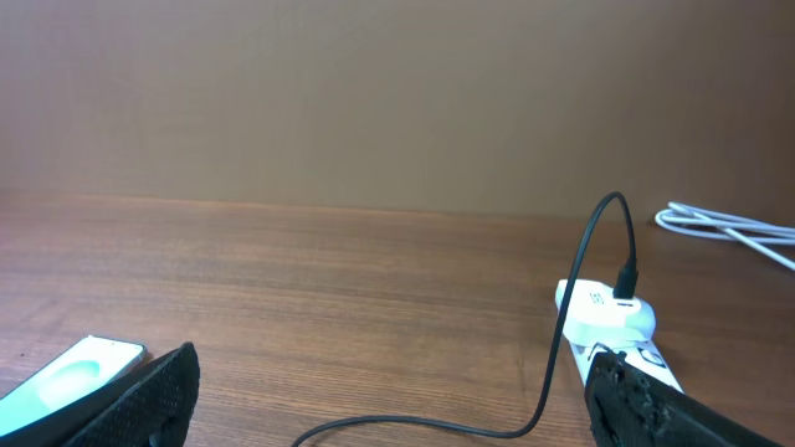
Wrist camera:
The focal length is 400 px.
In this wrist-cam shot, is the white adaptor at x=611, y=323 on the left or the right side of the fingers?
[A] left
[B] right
[B]
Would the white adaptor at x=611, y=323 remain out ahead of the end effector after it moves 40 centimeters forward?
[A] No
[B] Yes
[A]
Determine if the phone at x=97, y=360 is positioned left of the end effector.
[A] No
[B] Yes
[B]
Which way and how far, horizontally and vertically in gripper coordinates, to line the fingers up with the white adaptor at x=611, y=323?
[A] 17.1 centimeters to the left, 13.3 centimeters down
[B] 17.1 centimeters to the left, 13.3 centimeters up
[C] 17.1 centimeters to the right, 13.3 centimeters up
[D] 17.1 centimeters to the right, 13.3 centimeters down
[D]
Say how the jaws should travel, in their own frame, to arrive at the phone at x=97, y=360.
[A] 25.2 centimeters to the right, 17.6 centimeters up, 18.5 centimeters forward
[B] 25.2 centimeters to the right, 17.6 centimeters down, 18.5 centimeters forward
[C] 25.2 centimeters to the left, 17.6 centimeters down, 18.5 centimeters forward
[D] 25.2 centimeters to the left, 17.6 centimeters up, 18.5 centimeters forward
[C]
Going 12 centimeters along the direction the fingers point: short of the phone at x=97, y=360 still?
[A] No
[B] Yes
[B]
